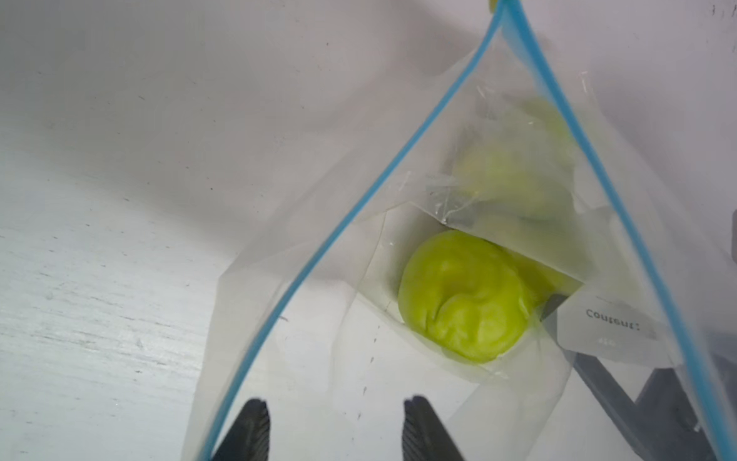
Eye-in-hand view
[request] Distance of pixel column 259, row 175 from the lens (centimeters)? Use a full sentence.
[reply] The distance between the lens and pixel column 259, row 175 is 22.1 cm.
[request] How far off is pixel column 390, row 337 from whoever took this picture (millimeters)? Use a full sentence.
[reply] The z-distance from the camera to pixel column 390, row 337 is 285 mm.
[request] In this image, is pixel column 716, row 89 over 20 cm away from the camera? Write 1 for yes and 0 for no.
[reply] 1
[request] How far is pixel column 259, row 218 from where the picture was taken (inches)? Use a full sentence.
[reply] In camera coordinates, pixel column 259, row 218 has a depth of 8.9 in.
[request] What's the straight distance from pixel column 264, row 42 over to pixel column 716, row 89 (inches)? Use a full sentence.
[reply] A string stretched from pixel column 264, row 42 to pixel column 716, row 89 would measure 18.2 in.
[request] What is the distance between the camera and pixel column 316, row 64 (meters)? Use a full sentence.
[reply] The distance between the lens and pixel column 316, row 64 is 0.224 m.
